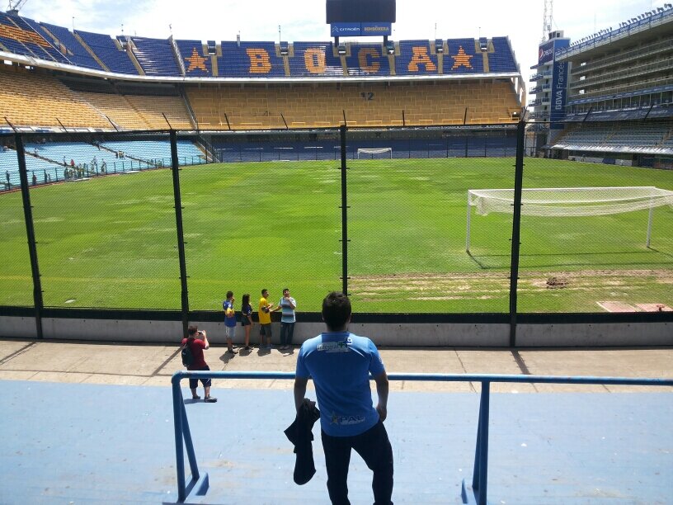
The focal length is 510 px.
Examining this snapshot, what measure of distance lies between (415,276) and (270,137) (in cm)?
4977

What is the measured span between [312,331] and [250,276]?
4236mm

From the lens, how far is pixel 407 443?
4.68 m

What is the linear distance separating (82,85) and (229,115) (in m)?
17.1

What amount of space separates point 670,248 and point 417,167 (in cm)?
2627

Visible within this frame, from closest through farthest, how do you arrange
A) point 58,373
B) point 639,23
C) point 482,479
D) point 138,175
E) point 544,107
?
1. point 482,479
2. point 58,373
3. point 138,175
4. point 639,23
5. point 544,107

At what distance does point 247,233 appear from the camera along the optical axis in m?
17.7

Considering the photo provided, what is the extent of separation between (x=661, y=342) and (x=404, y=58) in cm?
6964

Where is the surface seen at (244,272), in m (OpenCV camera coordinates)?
(-2.31, 0.51, 12.84)

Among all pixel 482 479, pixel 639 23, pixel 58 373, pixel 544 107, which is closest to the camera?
pixel 482 479

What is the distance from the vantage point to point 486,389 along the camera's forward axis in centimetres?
345

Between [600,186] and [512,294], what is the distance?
21464mm

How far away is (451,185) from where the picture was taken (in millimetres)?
30094

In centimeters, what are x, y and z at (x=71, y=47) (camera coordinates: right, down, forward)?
(-2971, -2296, 5719)

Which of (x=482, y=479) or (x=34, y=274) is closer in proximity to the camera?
(x=482, y=479)

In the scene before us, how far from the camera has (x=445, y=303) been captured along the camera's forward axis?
412 inches

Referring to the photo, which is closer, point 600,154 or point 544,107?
point 600,154

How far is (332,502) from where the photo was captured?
9.90ft

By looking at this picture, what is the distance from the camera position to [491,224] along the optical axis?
18844mm

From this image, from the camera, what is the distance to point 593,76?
61.8 metres

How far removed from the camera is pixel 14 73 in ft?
158

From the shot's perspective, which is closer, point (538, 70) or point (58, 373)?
point (58, 373)

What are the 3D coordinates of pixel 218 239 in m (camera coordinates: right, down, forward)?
(-3.90, -0.42, 16.83)
